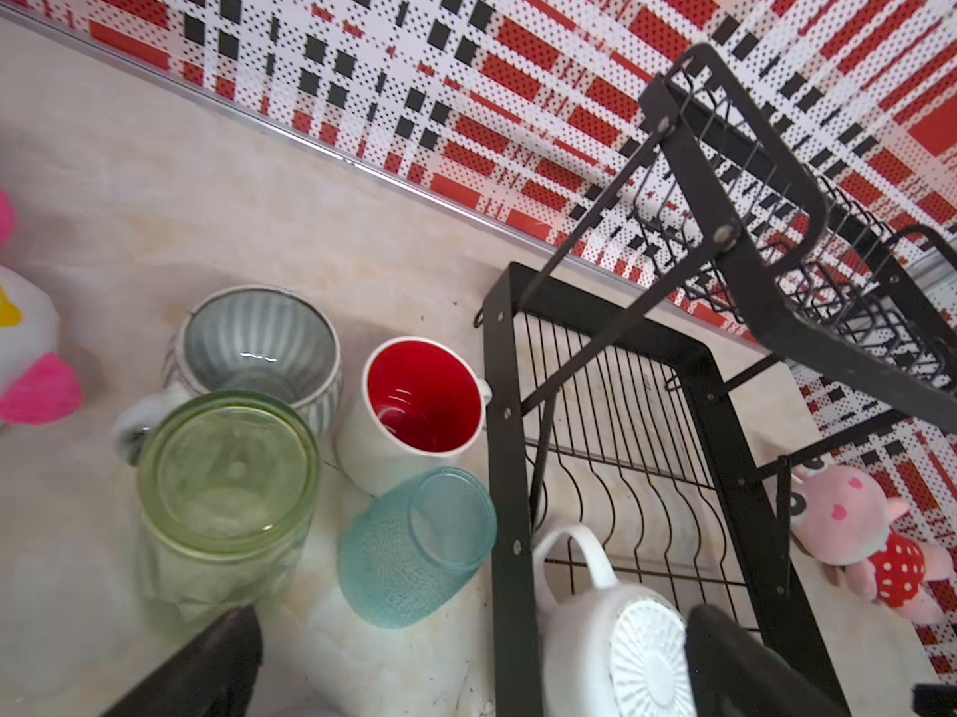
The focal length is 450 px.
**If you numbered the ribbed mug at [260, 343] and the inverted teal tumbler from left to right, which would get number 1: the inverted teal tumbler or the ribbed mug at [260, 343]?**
the ribbed mug

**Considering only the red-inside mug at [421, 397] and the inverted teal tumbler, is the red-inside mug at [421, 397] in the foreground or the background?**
the background

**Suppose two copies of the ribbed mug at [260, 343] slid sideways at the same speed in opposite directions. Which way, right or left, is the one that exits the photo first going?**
left

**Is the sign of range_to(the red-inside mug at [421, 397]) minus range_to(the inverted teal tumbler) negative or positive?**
positive

